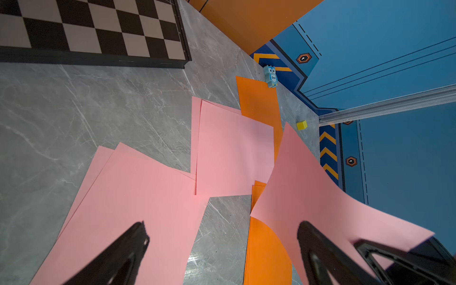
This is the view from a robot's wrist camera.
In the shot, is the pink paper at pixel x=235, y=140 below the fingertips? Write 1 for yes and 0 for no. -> 0.
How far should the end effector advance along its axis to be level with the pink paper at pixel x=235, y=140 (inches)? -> It's 13.0 inches.
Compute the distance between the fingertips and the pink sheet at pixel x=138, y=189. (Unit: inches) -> The fingertips are 9.4 inches from the pink sheet at pixel x=138, y=189.
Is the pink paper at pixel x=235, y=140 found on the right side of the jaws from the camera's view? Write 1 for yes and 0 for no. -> 1
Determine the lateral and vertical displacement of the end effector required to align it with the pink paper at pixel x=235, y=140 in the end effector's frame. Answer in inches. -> The sideways and vertical offset from the gripper's axis to the pink paper at pixel x=235, y=140 is 1.3 inches to the right and 4.3 inches down.
